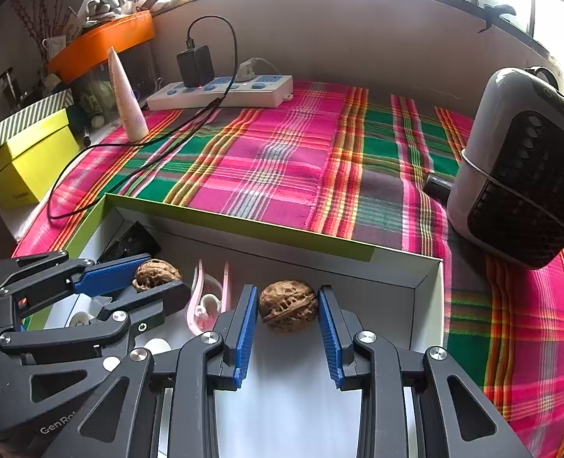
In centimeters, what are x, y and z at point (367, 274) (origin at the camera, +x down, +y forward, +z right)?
(2.6, 12.8, 4.8)

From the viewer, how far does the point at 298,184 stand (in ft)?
0.625

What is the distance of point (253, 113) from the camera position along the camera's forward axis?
27.7cm

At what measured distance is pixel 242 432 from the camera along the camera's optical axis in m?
0.087

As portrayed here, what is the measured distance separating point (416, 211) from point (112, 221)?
0.817 ft

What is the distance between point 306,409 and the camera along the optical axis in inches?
3.71

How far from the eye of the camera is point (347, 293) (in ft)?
0.427

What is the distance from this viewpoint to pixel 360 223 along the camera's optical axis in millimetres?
162

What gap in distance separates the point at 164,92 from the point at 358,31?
354mm

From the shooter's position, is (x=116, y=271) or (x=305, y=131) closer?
(x=116, y=271)

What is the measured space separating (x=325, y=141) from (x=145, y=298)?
0.687 ft

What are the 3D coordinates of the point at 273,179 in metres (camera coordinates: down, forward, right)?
(-0.041, 0.196, -0.007)

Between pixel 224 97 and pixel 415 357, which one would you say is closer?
pixel 415 357

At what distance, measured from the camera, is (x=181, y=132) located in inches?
10.77

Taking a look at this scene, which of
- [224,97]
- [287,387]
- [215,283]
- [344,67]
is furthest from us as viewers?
[344,67]

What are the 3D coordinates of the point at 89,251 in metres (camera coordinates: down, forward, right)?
(0.018, 0.147, -0.156)

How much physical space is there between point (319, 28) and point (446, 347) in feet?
1.535

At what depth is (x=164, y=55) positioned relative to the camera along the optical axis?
1.293 ft

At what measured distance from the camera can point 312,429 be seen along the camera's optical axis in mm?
87

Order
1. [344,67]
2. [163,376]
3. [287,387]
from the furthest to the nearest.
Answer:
[344,67], [287,387], [163,376]

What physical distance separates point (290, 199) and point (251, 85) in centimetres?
21.0

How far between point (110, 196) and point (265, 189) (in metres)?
0.130

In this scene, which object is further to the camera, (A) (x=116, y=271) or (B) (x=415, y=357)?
(A) (x=116, y=271)
